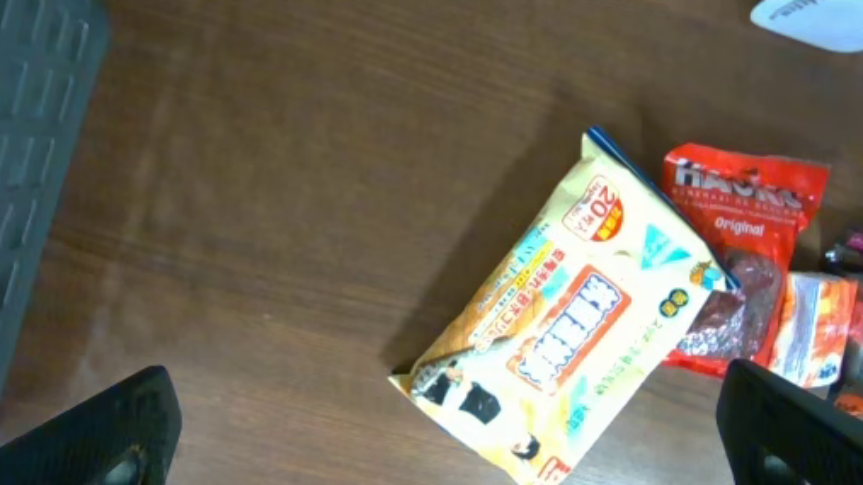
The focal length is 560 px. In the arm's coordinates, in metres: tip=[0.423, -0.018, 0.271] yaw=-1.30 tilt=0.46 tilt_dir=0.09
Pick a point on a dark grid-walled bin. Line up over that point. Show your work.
Dark grid-walled bin: at (5, 21)
Going straight down, the gripper lands at: (413, 246)
Gap right in the picture ≈ -0.180 m
Gap up in the picture ≈ 0.109 m
Picture right, in the arm's axes = (cos(yaw), sin(yaw)) = (cos(-1.30), sin(-1.30)) = (0.267, -0.964)
Picture up, in the arm's axes = (-sin(yaw), cos(yaw)) = (0.964, 0.267)
Move = gap right · picture right + gap up · picture up = -0.180 · (0.267, -0.964) + 0.109 · (0.964, 0.267) = (0.057, 0.203) m
Target = tip + move = (0.423, -0.018) + (0.057, 0.203) = (0.480, 0.185) m
Length of the move = √(0.057² + 0.203²) = 0.211 m
Lined up already (within 0.02 m)? 0.211 ≥ 0.02, so no
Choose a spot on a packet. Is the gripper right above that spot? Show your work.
Packet: at (581, 310)
Going straight down, the gripper lands at: (413, 246)
Gap right in the picture ≈ 0.103 m
Gap up in the picture ≈ -0.036 m
Picture right, in the arm's axes = (cos(yaw), sin(yaw)) = (cos(-1.30), sin(-1.30)) = (0.267, -0.964)
Picture up, in the arm's axes = (-sin(yaw), cos(yaw)) = (0.964, 0.267)
Move = gap right · picture right + gap up · picture up = 0.103 · (0.267, -0.964) + (-0.036) · (0.964, 0.267) = (-0.007, -0.109) m
Target = tip + move = (0.423, -0.018) + (-0.007, -0.109) = (0.416, -0.127) m
Length of the move = √((-0.007)² + (-0.109)²) = 0.109 m
Lined up (within 0.02 m)? 0.109 ≥ 0.02, so no
